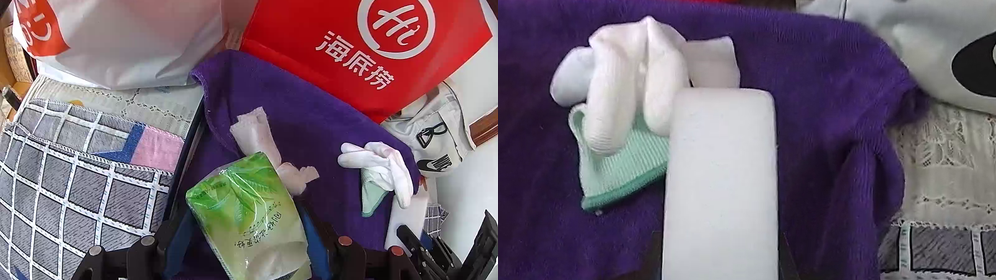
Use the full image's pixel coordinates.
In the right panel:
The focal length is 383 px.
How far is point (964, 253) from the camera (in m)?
0.147
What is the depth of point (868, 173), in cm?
14.1
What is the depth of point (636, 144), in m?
0.173
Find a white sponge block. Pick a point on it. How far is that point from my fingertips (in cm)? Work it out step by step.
Where the fingertips would meet: pixel (721, 252), depth ≈ 12.9 cm
White sponge block: pixel (720, 232), depth ≈ 9.9 cm
Forward = object depth − fingertip depth = 9.9 − 12.9 = -3.0 cm
Right of the fingertips ≈ -0.1 cm
Down from the fingertips ≈ -1.4 cm
Distance = √(forward² + right² + down²) = √((-3.0)² + (-0.1)² + (-1.4)²) = 3.3 cm
